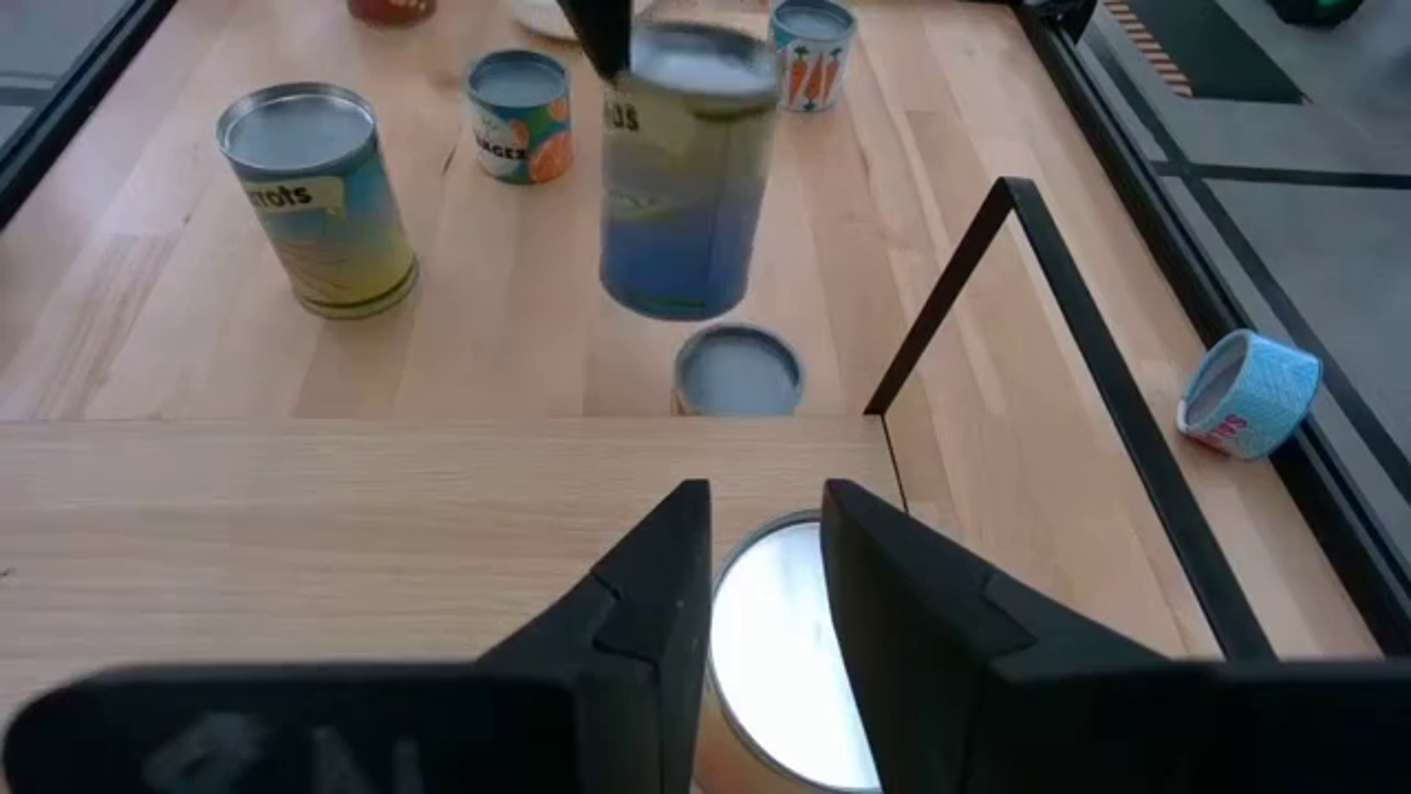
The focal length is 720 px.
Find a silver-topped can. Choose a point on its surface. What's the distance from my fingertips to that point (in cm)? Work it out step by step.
Where the fingertips would meet: pixel (771, 515), depth ≈ 10.9 cm
Silver-topped can: pixel (296, 133), depth ≈ 32.8 cm
Forward = object depth - fingertip depth = 32.8 - 10.9 = 21.9 cm
Right of the fingertips ≈ -19.8 cm
Down from the fingertips ≈ -13.9 cm
Straight-line distance = √(forward² + right² + down²) = √(21.9² + (-19.8)² + (-13.9)²) = 32.6 cm
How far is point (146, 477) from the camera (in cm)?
27.7
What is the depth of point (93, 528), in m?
0.264
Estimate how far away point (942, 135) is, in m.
0.543
